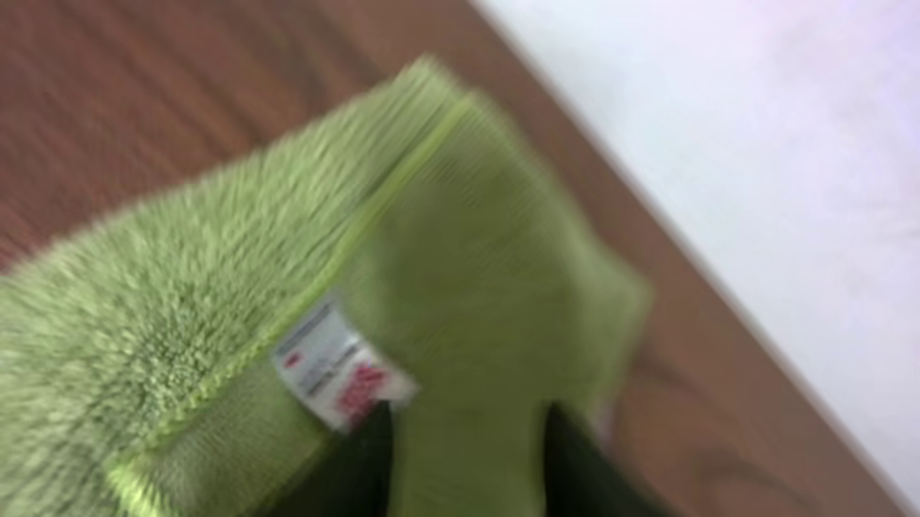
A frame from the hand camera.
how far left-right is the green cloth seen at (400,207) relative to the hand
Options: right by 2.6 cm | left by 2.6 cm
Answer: left by 2.6 cm
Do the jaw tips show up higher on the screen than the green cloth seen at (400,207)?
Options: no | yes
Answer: no
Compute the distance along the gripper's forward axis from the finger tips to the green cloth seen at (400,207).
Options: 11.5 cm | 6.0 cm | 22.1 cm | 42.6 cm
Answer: 11.5 cm
